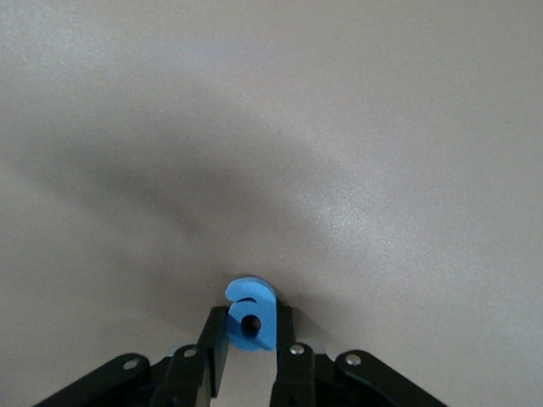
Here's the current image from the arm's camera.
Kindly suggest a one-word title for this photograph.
Grasp
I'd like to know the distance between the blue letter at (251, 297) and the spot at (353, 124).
9.2 centimeters
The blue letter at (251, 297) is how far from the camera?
14.8 centimeters
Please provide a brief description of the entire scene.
Two black gripper fingers fitted with metal screws extend from the bottom of the frame towards a small blue object with a curved shape and a round hole. The background is a plain, greyish-beige surface marked by soft shadows and a faint sheen.
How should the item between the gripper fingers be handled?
It should be held gently by its sides with even pressure so that it does not slip or rotate.
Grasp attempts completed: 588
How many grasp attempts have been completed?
588 grasp attempts
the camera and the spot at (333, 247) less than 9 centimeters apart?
No
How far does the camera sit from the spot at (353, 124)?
15.3 centimeters
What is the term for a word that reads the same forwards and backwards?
A palindrome
